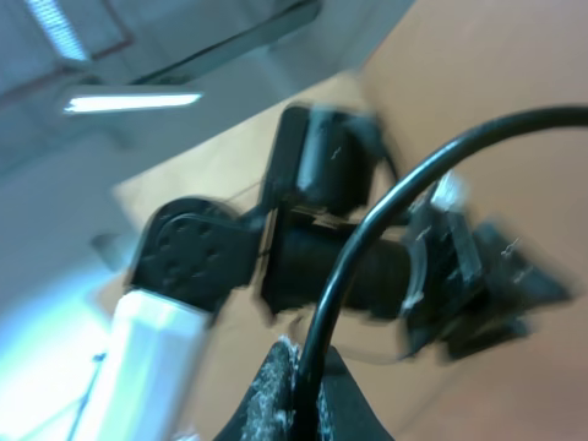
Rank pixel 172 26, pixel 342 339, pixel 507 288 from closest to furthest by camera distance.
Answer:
pixel 507 288 < pixel 342 339 < pixel 172 26

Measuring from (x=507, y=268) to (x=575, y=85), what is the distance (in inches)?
17.50

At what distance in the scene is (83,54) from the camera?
10.390 feet

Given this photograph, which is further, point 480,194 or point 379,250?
point 480,194

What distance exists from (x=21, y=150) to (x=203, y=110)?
60.05 inches

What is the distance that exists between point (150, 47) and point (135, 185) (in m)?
2.871

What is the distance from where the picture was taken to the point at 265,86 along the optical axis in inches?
155.20

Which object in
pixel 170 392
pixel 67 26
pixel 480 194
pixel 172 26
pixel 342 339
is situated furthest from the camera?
pixel 172 26

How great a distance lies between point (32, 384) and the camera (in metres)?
3.275

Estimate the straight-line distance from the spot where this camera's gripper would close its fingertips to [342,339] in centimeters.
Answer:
85.6

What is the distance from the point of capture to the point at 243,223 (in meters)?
0.235

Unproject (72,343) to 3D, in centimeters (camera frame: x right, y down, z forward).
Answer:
(-182.6, 102.0, 337.0)

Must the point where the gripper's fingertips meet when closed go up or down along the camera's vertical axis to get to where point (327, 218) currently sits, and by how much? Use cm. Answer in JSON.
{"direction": "up", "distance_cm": 3.6}

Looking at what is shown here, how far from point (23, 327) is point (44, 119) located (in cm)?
170.9

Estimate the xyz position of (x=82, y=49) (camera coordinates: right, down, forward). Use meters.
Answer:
(-1.645, -1.335, 3.160)

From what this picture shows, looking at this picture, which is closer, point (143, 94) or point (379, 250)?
point (379, 250)

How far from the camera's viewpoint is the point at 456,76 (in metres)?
0.693

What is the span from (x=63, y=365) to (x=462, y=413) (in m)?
3.440

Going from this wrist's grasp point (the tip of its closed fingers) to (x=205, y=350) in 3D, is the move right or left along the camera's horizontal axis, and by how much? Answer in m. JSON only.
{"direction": "left", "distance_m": 0.061}

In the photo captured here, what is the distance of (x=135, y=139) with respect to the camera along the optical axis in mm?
3667

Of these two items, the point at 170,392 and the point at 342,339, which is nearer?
the point at 170,392

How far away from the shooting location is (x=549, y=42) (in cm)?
52.5

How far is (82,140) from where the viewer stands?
3578mm

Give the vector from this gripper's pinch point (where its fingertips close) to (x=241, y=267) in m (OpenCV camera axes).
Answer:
(-0.034, -0.007, 0.135)

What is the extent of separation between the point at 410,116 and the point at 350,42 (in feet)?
9.624

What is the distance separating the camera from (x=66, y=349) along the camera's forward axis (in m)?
3.354

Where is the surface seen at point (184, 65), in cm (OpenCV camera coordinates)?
(-94.2, -134.0, 347.0)
